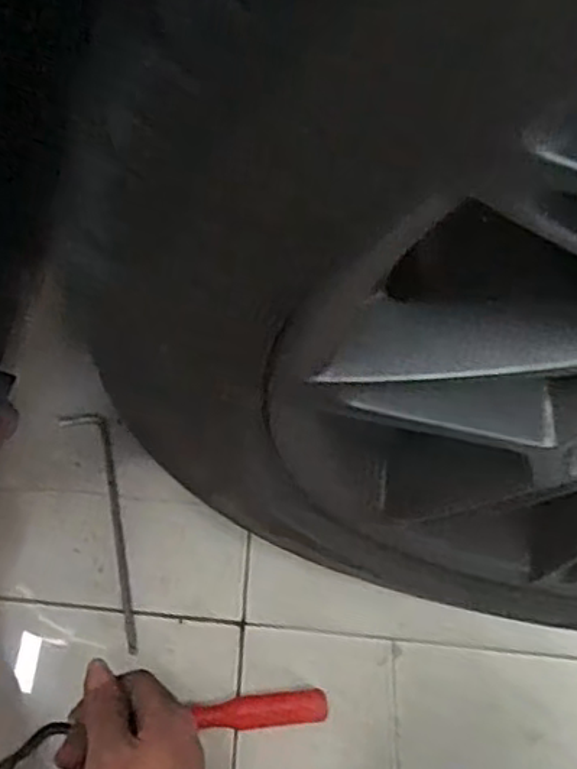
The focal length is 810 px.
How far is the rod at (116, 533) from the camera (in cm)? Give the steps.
Endpoints: (66, 415), (137, 654)
Actual size ~ 18.4 cm
Size in the image = sqrt((137 - 66)**2 + (654 - 415)**2) = 249 px
Depth = focal length * actual size / size in the image = 810 * 18.4 / 249 = 59.9 cm
